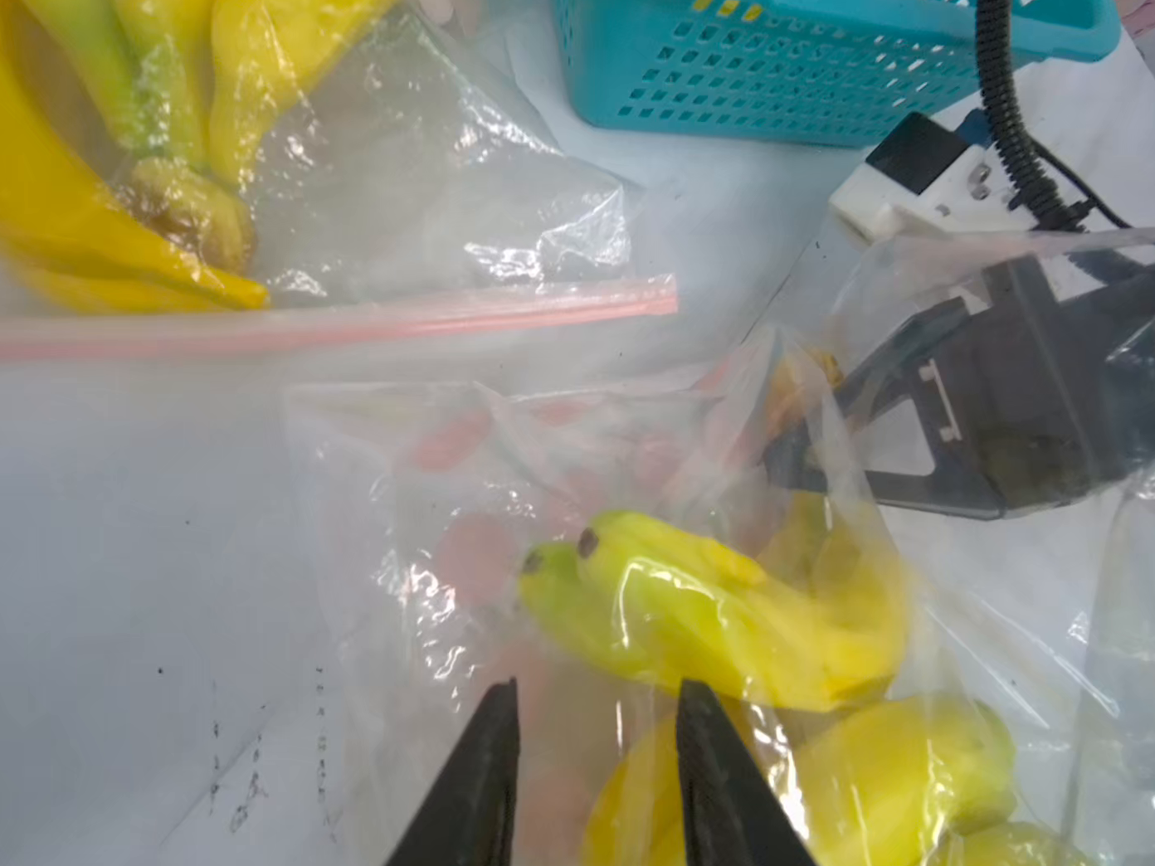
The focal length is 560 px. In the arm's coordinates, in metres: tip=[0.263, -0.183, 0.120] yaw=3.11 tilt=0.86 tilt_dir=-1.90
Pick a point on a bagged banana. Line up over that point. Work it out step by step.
Bagged banana: pixel (190, 108)
Going straight down, the gripper lands at: (500, 664)
Offset right in the image ≈ -0.102 m
Offset up in the image ≈ 0.139 m
Image right, in the arm's axes = (cos(yaw), sin(yaw)) = (cos(3.11), sin(3.11)) = (-1.000, 0.032)
Image up, in the arm's axes = (-sin(yaw), cos(yaw)) = (-0.032, -1.000)
Move = offset right × image right + offset up × image up = -0.102 × (-1.000, 0.032) + 0.139 × (-0.032, -1.000) = (0.098, -0.142) m
Goal = tip + move = (0.263, -0.183) + (0.098, -0.142) = (0.361, -0.325) m
Length of the move = √(0.098² + (-0.142)²) = 0.173 m
Already lined up (within 0.02 m)? 0.173 ≥ 0.02, so no
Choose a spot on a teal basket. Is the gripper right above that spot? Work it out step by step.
Teal basket: pixel (721, 46)
Going straight down, the gripper lands at: (500, 664)
Offset right in the image ≈ 0.061 m
Offset up in the image ≈ 0.208 m
Image right, in the arm's axes = (cos(yaw), sin(yaw)) = (cos(3.11), sin(3.11)) = (-1.000, 0.032)
Image up, in the arm's axes = (-sin(yaw), cos(yaw)) = (-0.032, -1.000)
Move = offset right × image right + offset up × image up = 0.061 × (-1.000, 0.032) + 0.208 × (-0.032, -1.000) = (-0.068, -0.206) m
Goal = tip + move = (0.263, -0.183) + (-0.068, -0.206) = (0.195, -0.389) m
Length of the move = √((-0.068)² + (-0.206)²) = 0.217 m
Lined up (within 0.02 m)? 0.217 ≥ 0.02, so no
